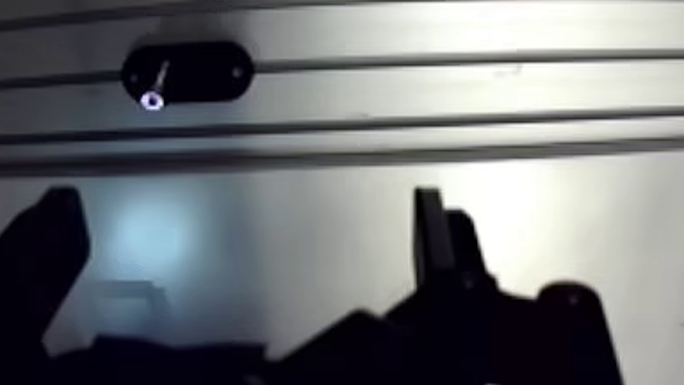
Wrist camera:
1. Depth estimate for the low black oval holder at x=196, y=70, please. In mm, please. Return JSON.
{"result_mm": 506}
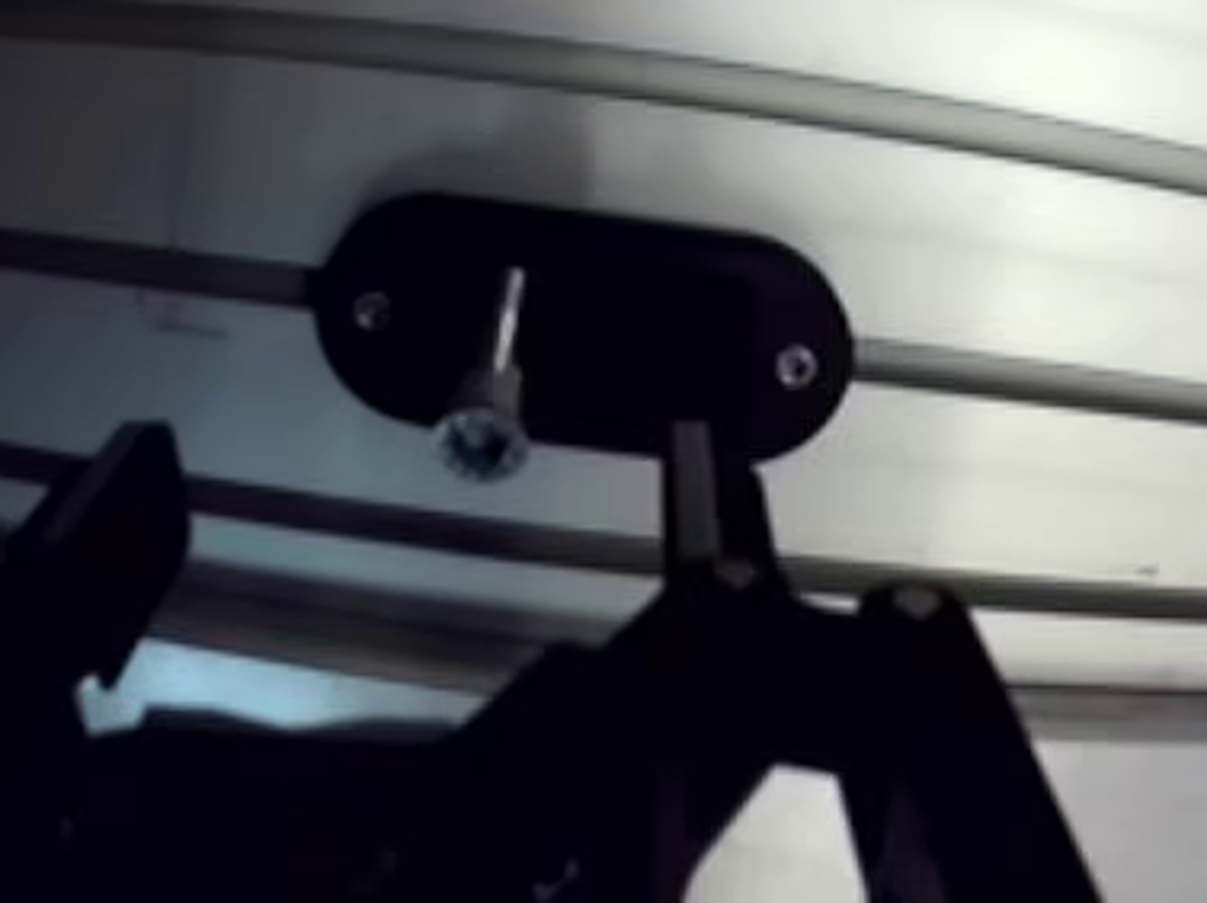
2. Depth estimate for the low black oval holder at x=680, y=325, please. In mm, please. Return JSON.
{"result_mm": 232}
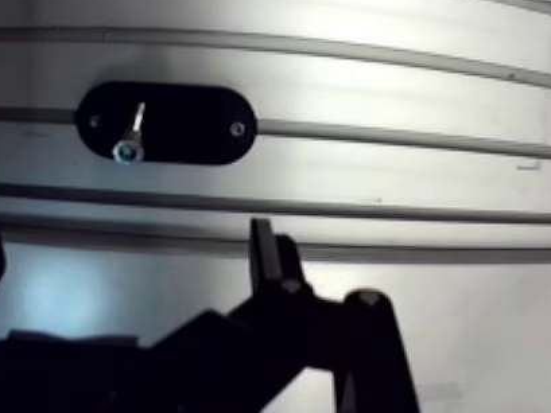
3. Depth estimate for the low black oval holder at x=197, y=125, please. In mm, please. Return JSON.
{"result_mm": 291}
